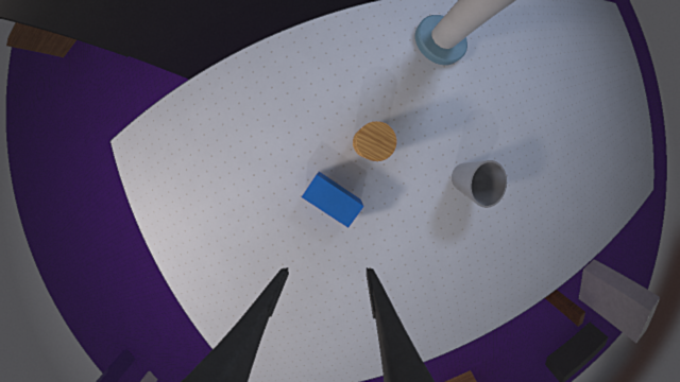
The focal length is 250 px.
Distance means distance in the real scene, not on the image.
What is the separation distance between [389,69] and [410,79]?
0.121 ft

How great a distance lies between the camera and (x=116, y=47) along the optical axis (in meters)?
0.380

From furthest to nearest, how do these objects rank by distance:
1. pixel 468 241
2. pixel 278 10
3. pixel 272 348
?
pixel 278 10
pixel 272 348
pixel 468 241

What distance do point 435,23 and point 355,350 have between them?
0.633m

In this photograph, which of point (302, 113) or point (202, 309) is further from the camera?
point (202, 309)

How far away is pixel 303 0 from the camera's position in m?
0.623

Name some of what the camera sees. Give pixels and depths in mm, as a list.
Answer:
- cylinder (375, 141): 286 mm
- cup (482, 181): 356 mm
- block (333, 200): 339 mm

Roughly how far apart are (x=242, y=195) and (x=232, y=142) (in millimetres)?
89

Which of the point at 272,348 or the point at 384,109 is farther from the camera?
the point at 272,348

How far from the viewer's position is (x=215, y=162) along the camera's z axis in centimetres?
37.4

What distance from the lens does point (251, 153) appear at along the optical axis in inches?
14.66

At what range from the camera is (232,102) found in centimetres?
35.7

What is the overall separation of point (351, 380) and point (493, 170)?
0.541 metres

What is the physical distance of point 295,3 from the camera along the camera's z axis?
0.628 meters

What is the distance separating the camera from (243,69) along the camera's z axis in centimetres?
34.7

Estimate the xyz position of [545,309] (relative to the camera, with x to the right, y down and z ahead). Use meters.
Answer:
(1.763, 1.016, 1.425)

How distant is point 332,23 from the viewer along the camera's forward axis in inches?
13.21

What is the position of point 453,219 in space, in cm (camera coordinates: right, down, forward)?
(19.5, 4.9, 39.4)
